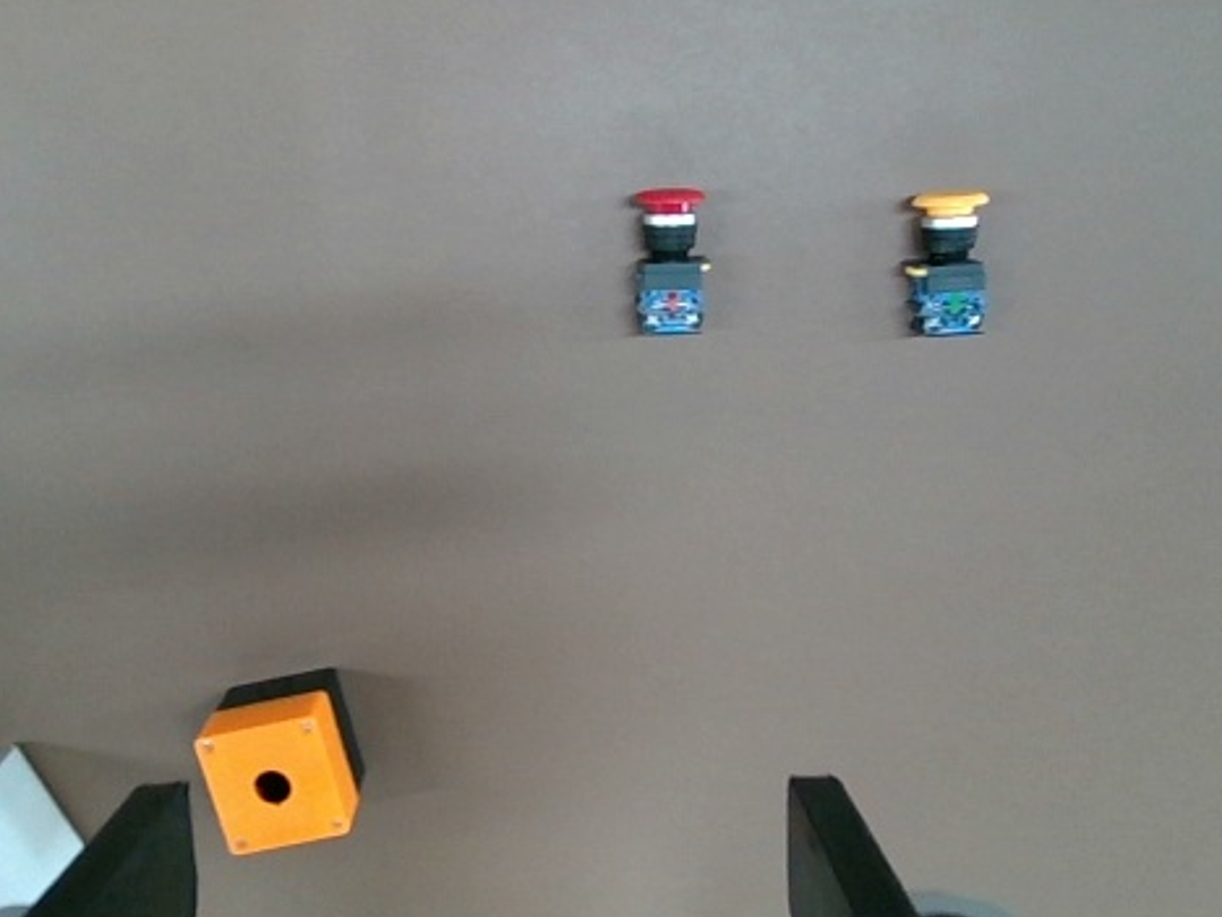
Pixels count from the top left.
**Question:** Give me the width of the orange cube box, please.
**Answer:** 8.4 cm.

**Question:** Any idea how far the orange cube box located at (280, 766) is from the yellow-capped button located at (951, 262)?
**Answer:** 46.8 cm.

